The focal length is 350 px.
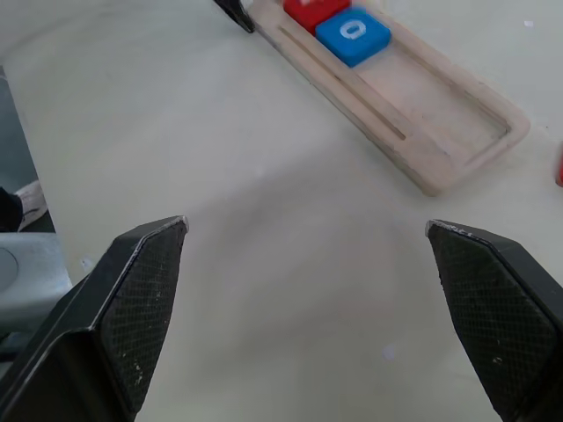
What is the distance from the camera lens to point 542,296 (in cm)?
6.0

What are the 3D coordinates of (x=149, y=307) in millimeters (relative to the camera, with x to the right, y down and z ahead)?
(-27, 20, 73)

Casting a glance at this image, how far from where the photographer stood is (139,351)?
0.068 meters

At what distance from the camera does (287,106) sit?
18.2 centimetres

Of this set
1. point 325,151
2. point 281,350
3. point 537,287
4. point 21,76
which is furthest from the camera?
point 21,76

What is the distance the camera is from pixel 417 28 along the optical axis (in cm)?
19.5

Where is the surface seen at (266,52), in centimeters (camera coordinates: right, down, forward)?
(-0.6, -9.3, 20.2)

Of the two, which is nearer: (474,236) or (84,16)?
(474,236)

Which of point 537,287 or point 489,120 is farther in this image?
point 489,120

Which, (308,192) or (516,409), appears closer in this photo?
(516,409)

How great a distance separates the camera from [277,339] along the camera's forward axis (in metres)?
0.122

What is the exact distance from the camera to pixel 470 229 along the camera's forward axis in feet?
0.281

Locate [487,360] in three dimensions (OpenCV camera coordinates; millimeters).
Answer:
(44, 31, 72)

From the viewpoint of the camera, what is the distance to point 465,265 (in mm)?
81

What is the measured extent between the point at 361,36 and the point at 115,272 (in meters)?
0.185

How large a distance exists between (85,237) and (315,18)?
17.6 centimetres

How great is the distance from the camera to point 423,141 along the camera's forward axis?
16.1cm

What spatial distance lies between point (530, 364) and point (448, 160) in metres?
0.112

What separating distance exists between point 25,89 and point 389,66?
0.744 ft

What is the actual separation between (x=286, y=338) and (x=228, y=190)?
7.4 centimetres

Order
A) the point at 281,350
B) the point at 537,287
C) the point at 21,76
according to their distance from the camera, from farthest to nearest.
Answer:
the point at 21,76, the point at 281,350, the point at 537,287

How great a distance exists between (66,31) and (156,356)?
265 millimetres

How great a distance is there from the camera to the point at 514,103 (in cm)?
16.5
